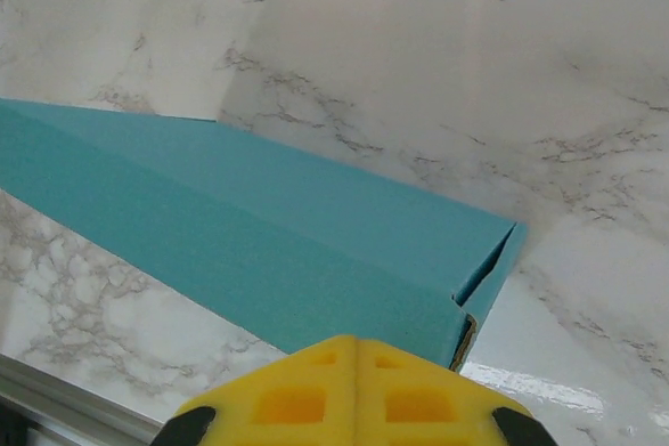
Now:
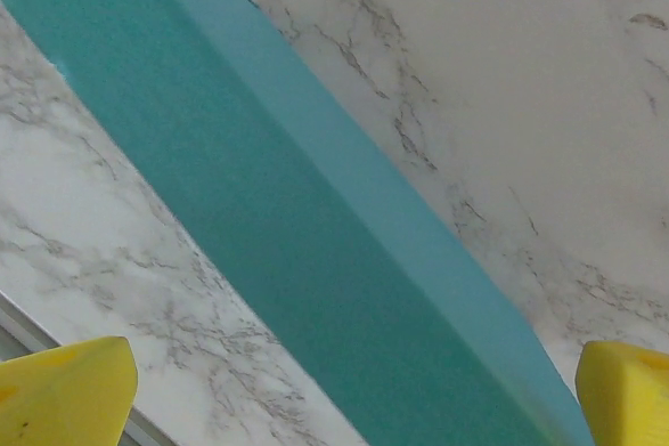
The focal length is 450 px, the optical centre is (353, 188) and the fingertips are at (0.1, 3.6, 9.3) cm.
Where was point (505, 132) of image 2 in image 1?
[410, 90]
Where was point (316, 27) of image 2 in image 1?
[259, 114]
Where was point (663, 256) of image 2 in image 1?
[597, 90]
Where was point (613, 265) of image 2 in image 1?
[562, 126]
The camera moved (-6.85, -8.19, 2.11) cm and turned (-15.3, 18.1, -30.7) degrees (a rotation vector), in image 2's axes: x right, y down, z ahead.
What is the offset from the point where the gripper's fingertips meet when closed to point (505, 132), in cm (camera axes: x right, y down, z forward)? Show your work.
In image 1: (410, 90)
Lens distortion: small
Without the rotation = (410, 90) rotated by (15.3, -18.1, 30.7) degrees = (351, -31)
Shift in y = -31 - 132 = -163 px
Pixels from centre = -31 - 188 = -219 px
Depth = (focal length * move down - pixels from centre * move ahead) / shift = (450 * (-8.19) - (-219) * 2.11) / (-163) = (-3685.5 - (-462.09)) / (-163) = -3223.41 / (-163) = 19.8 cm
Right of the camera = (x - centre x) * depth / focal length = (505 - 353) * 19.8 / 450 = 6.7 cm
Down from the camera = (y - centre y) * depth / focal length = (132 - 188) * 19.8 / 450 = -2.5 cm
From the fingertips = (right, down, depth) - fingertips = (6.7, -2.5, 19.8) - (0.1, 3.6, 9.3) = (6.6, -6.1, 10.5) cm
If I closed now, would that point be between the fingertips? no
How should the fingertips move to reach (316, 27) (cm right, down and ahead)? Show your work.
In image 1: (259, 114)
Lens distortion: small
Without the rotation = (259, 114) rotated by (15.3, -18.1, 30.7) degrees = (184, -121)
Shift in y = -121 - 27 = -148 px
Pixels from centre = -121 - 188 = -309 px
Depth = (focal length * move down - pixels from centre * move ahead) / shift = (450 * (-8.19) - (-309) * 2.11) / (-148) = (-3685.5 - (-651.99)) / (-148) = -3033.51 / (-148) = 20.5 cm
Right of the camera = (x - centre x) * depth / focal length = (316 - 353) * 20.5 / 450 = -1.7 cm
Down from the camera = (y - centre y) * depth / focal length = (27 - 188) * 20.5 / 450 = -7.3 cm
From the fingertips = (right, down, depth) - fingertips = (-1.7, -7.3, 20.5) - (0.1, 3.6, 9.3) = (-1.8, -10.9, 11.2) cm
If I closed now, would that point be between the fingertips? no
